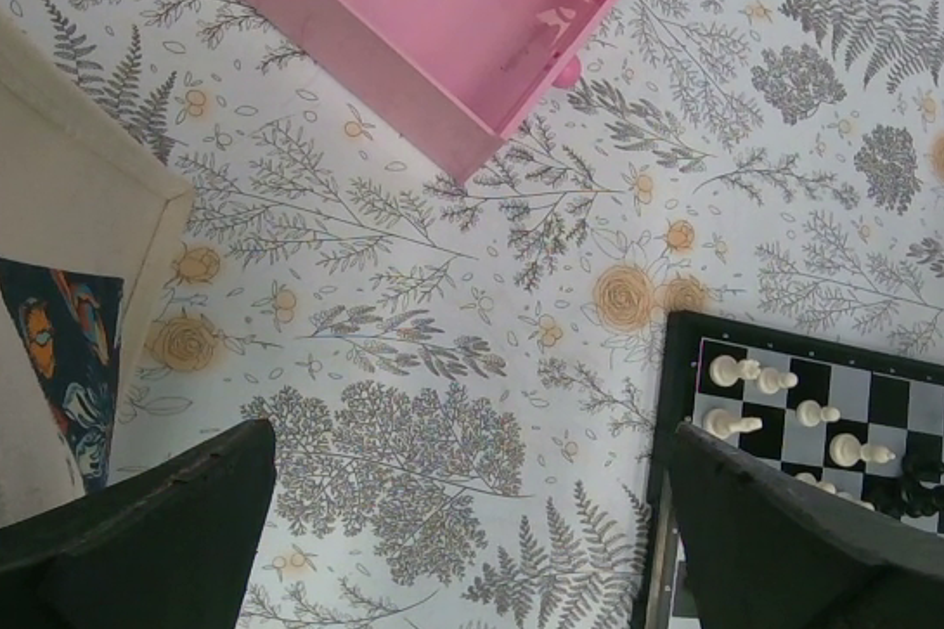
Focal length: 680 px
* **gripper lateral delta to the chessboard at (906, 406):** 11.0 inches right.
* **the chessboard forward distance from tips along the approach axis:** 6.7 inches.
